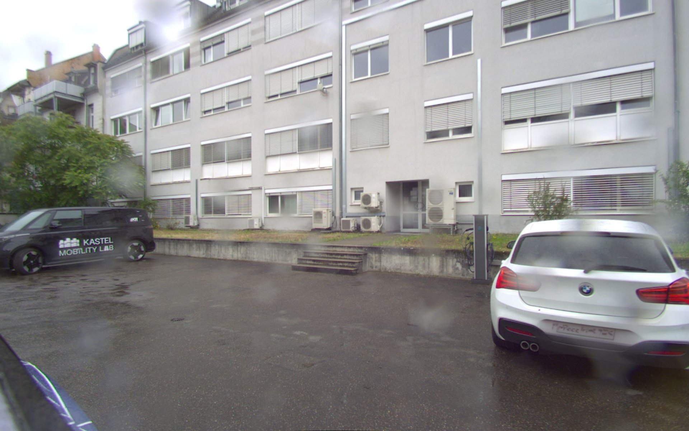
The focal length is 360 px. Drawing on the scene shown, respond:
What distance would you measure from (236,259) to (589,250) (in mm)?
10695

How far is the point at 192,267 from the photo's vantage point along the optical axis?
36.3 feet

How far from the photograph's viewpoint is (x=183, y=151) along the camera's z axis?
22747 mm

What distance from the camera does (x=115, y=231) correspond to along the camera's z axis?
39.2 feet

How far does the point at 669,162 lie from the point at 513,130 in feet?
14.5

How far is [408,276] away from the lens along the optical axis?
8940mm

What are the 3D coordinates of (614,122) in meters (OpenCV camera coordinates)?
(8.74, -2.83, 11.35)

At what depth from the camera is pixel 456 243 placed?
970cm

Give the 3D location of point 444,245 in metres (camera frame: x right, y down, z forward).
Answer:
(2.75, 0.79, 9.39)

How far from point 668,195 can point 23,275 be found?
1857cm

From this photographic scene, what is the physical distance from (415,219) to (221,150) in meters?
11.7

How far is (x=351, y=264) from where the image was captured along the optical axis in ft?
30.5

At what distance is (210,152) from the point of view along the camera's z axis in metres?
21.7

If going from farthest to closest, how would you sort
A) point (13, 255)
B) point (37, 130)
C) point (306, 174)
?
1. point (37, 130)
2. point (306, 174)
3. point (13, 255)

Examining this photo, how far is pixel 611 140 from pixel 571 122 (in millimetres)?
1295

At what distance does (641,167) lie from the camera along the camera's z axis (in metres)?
10.9

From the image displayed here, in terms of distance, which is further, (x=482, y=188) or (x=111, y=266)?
(x=482, y=188)

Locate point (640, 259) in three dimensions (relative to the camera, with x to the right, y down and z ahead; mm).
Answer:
(2593, 375, 3087)

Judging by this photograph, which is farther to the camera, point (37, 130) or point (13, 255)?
point (37, 130)

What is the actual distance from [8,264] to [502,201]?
15328 mm

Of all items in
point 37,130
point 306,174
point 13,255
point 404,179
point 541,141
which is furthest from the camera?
point 37,130

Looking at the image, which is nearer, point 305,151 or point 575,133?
point 575,133

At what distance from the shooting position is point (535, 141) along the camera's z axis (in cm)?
1251
